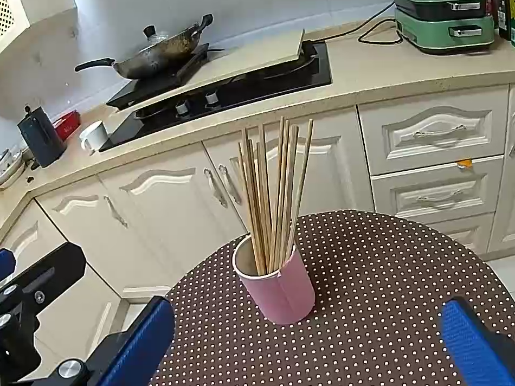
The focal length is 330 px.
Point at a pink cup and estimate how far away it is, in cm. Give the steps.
Position in the image: (284, 294)
Edge pixels: (249, 292), (302, 261)
Span in pixels = √((302 − 249)² + (292 − 261)²) = 61 px
True span ≈ 7.4 cm
Distance = focal length × true span / span in pixels = 330 × 7.4 / 61 = 40.0 cm
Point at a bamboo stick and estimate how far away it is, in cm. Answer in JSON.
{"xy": [290, 240], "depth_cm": 38.8}
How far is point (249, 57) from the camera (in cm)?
90.1
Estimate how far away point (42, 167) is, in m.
1.055
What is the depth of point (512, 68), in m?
0.661
